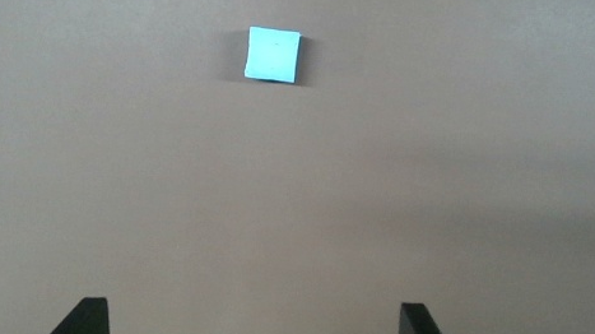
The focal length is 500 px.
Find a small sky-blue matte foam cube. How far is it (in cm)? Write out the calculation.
Position in the image: (272, 49)
Endpoints: (269, 79), (275, 30)
Apparent size = √((275 - 269)² + (79 - 30)²) = 49 px
True size ≈ 5.9 cm
Distance = focal length · true size / apparent size = 500 · 5.9 / 49 = 60.2 cm
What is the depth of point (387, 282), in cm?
69.6
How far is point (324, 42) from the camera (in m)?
0.643
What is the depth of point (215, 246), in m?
0.695
